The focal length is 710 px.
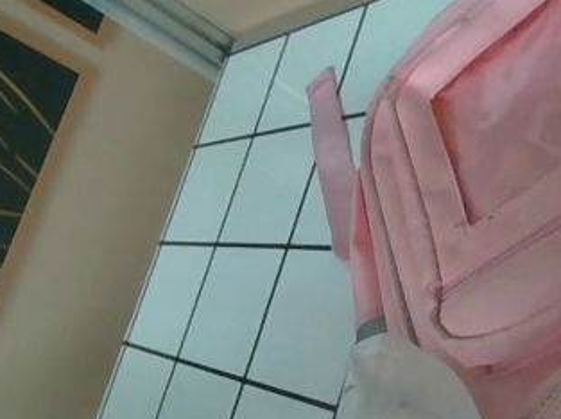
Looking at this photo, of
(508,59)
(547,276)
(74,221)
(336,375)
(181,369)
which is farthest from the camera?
(74,221)

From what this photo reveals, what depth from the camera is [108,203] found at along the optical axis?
2.348 ft

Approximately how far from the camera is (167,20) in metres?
0.74

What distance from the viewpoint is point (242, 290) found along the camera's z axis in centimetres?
53.1

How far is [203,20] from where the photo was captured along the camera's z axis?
752 mm

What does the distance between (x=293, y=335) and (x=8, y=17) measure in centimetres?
42.5

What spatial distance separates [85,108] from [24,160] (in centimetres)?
8.1

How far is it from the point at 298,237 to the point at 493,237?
0.867 ft

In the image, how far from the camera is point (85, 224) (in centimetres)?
70.1

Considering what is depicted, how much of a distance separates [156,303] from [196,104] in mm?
235

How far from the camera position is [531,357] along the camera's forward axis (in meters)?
0.21

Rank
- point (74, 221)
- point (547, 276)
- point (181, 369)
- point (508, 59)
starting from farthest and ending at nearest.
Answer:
point (74, 221) → point (181, 369) → point (508, 59) → point (547, 276)

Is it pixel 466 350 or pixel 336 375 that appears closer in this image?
pixel 466 350

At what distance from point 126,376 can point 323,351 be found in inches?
10.16

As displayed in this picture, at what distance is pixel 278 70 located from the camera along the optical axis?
0.63 m

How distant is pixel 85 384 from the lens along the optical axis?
681mm

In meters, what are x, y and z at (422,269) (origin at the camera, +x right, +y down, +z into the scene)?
(0.054, 0.023, 0.271)

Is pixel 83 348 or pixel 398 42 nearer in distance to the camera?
pixel 398 42

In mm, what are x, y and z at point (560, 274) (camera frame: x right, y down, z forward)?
(86, 20, 217)

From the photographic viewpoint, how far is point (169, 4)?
73.7 centimetres

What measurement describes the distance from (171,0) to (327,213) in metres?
0.35

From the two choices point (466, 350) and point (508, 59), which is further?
point (508, 59)

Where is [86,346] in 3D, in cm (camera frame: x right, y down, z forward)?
(-19.2, 13.6, 69.0)
